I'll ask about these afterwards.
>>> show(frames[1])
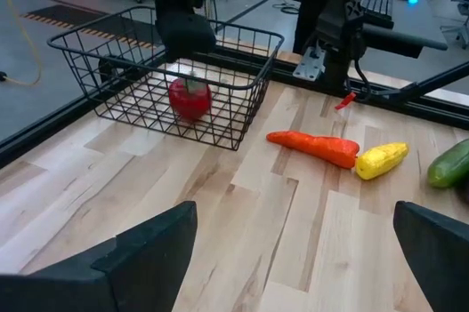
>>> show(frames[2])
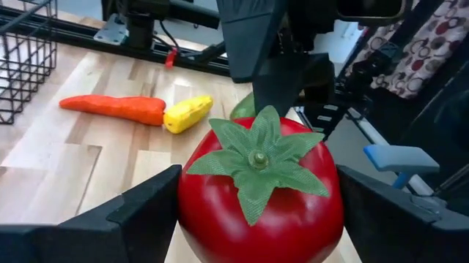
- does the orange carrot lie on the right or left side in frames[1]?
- right
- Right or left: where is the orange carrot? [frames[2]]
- left
